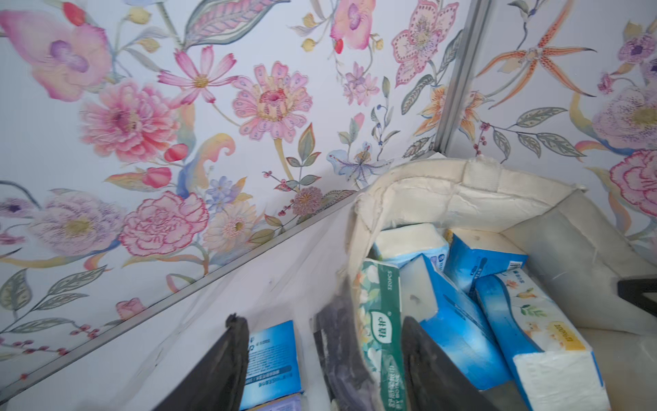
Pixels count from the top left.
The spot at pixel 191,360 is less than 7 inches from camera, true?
no
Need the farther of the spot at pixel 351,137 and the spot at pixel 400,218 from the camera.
the spot at pixel 351,137
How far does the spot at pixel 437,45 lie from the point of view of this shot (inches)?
20.7 inches
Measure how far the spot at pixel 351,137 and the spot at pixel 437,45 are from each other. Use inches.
10.7 inches
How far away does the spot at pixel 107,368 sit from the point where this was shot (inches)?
17.3 inches
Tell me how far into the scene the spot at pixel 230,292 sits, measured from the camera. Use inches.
20.0 inches
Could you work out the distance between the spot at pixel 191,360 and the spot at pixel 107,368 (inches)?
6.6 inches
